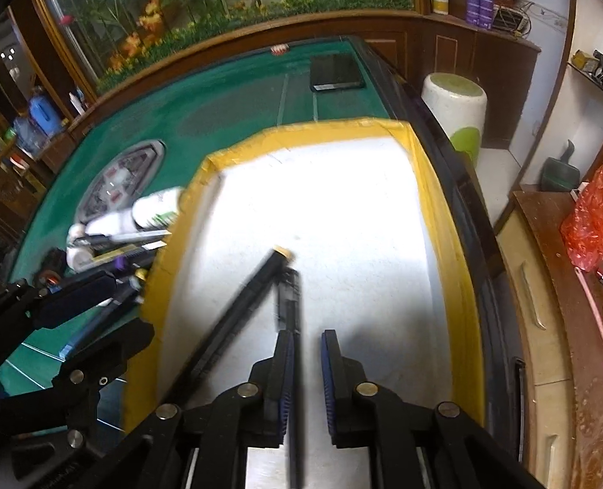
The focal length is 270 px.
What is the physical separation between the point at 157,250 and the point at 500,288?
28.0 centimetres

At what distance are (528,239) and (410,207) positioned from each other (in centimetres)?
74.9

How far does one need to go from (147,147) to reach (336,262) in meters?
0.37

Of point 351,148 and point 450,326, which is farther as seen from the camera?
point 351,148

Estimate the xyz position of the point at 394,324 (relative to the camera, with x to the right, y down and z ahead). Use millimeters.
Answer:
(56, 48, 148)

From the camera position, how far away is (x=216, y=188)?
246mm

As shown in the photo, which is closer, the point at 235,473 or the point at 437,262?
the point at 235,473

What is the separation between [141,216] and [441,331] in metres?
0.26

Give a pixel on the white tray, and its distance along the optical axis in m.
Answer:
[438, 219], 0.142 m

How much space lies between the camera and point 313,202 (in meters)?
0.21

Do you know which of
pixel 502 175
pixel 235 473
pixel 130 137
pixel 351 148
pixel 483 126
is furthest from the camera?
pixel 502 175

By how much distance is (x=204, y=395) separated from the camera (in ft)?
0.48

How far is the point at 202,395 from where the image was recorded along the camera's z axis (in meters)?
0.15

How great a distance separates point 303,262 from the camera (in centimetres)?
18.5

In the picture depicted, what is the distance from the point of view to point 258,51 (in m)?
0.50

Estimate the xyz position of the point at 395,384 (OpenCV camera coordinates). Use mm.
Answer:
(54, 79, 129)

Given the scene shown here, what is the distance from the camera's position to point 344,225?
0.637ft

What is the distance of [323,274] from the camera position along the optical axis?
0.580 ft
